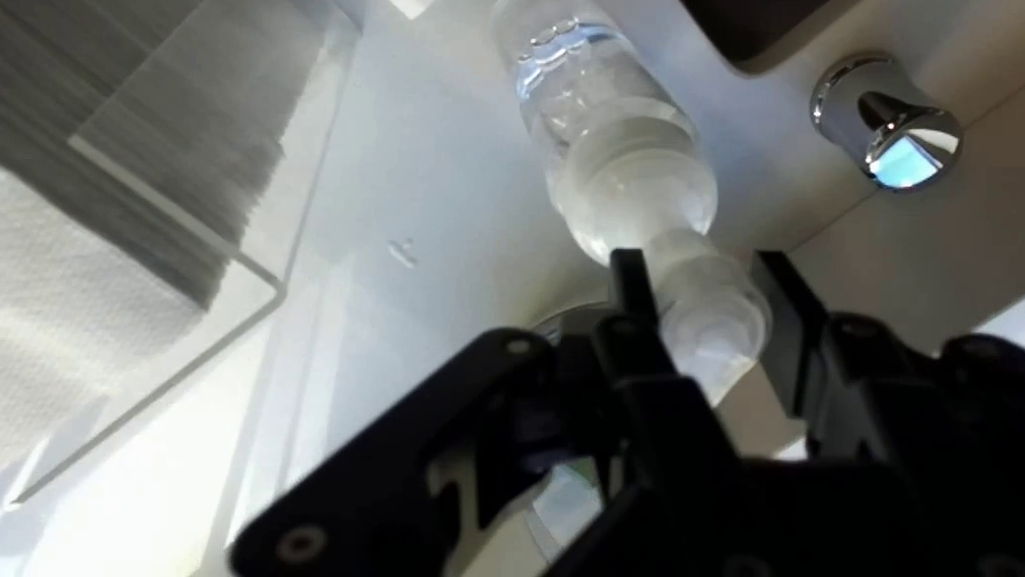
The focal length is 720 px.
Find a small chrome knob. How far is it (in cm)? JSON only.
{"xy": [878, 116], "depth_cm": 30.0}
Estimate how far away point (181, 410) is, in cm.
38.3
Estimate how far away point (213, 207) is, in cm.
15.5
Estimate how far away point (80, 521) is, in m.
0.42
